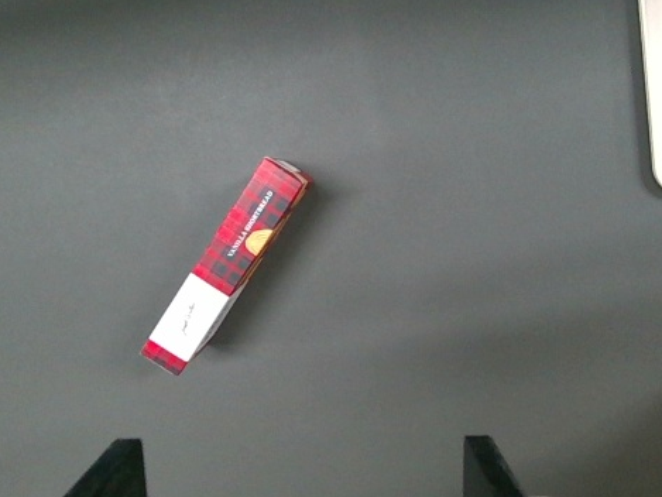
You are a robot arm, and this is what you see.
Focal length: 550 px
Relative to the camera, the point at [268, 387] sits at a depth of 57 centimeters.
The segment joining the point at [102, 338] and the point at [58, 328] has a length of 5 centimeters.
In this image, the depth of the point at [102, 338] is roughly 57 centimeters.
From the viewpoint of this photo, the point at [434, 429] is 57 centimeters away.
